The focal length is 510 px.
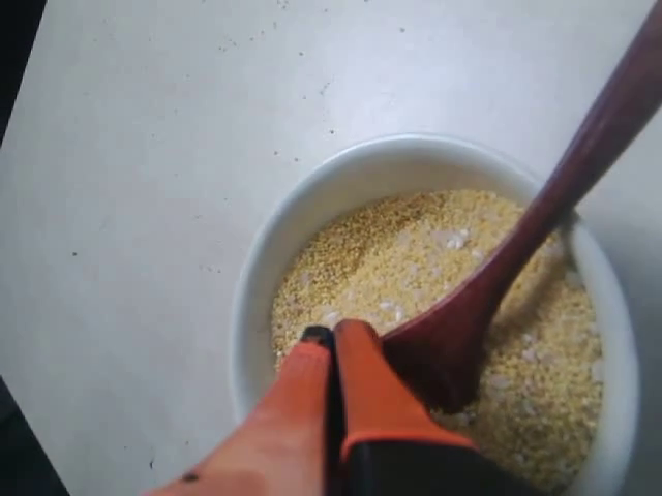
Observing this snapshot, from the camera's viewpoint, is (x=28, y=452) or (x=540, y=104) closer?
(x=540, y=104)

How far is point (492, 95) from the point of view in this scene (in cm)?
19.6

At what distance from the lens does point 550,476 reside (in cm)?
12.1

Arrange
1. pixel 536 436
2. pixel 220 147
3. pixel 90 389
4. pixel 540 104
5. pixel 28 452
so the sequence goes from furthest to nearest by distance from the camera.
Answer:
pixel 28 452
pixel 90 389
pixel 220 147
pixel 540 104
pixel 536 436

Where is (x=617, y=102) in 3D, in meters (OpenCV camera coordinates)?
(0.062, -0.027, 0.111)

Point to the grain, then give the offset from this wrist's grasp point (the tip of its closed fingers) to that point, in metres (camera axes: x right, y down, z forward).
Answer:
(414, 249), offset (0.026, -0.026, 0.049)

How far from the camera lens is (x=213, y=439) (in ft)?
0.859

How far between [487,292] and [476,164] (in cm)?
3.6

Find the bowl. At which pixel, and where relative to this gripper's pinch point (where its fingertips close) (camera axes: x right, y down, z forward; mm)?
(254,300), offset (-29, -7, 68)

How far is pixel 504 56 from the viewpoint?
0.643 ft

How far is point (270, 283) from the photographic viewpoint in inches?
7.44

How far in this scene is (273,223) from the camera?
0.598 ft

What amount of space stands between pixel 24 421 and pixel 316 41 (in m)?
0.362

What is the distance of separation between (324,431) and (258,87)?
23.6 cm

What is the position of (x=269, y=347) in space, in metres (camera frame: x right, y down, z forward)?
(-0.022, 0.045, 0.188)

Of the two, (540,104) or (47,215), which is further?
(47,215)

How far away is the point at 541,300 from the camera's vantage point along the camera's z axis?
5.08 inches

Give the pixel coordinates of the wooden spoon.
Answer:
[518,251]

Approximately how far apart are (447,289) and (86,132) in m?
0.351

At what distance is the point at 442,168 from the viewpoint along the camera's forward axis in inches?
6.04
